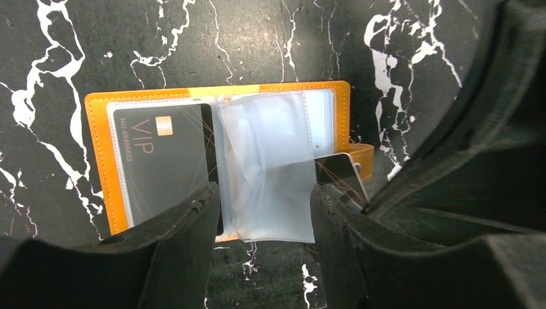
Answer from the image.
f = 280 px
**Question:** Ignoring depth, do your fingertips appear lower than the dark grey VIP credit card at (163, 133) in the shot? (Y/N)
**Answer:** Y.

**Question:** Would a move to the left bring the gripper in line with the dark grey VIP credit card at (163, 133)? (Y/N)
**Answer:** Y.

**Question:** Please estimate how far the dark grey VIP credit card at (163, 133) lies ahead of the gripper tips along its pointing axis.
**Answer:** Approx. 3.8 centimetres.

